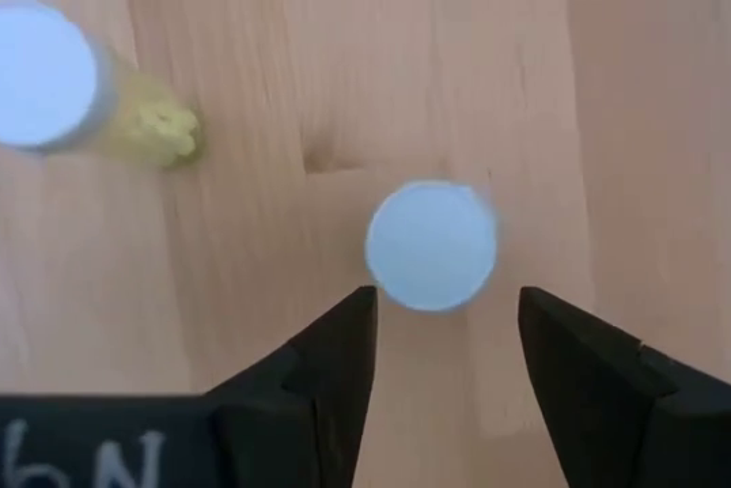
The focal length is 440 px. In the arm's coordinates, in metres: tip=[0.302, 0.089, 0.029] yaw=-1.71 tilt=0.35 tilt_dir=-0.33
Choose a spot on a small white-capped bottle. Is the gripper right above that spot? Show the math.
Small white-capped bottle: pixel (63, 99)
Going straight down, the gripper lands at: (430, 301)
Error right in the image ≈ -0.072 m
Error up in the image ≈ 0.043 m
Image right, in the arm's axes = (cos(yaw), sin(yaw)) = (cos(-1.71), sin(-1.71)) = (-0.139, -0.990)
Image up, in the arm's axes = (-sin(yaw), cos(yaw)) = (0.990, -0.139)
Move = error right × image right + error up × image up = -0.072 × (-0.139, -0.990) + 0.043 × (0.990, -0.139) = (0.053, 0.065) m
Goal = tip + move = (0.302, 0.089) + (0.053, 0.065) = (0.355, 0.154) m
Length of the move = √(0.053² + 0.065²) = 0.084 m
Lined up (within 0.02 m)? 0.084 ≥ 0.02, so no
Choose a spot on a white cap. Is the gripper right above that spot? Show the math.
White cap: pixel (431, 233)
Going straight down, the gripper lands at: (430, 301)
Error right in the image ≈ -0.008 m
Error up in the image ≈ 0.021 m
Image right, in the arm's axes = (cos(yaw), sin(yaw)) = (cos(-1.71), sin(-1.71)) = (-0.139, -0.990)
Image up, in the arm's axes = (-sin(yaw), cos(yaw)) = (0.990, -0.139)
Move = error right × image right + error up × image up = -0.008 × (-0.139, -0.990) + 0.021 × (0.990, -0.139) = (0.022, 0.005) m
Goal = tip + move = (0.302, 0.089) + (0.022, 0.005) = (0.324, 0.094) m
Length of the move = √(0.022² + 0.005²) = 0.023 m
Lined up (within 0.02 m)? 0.023 ≥ 0.02, so no
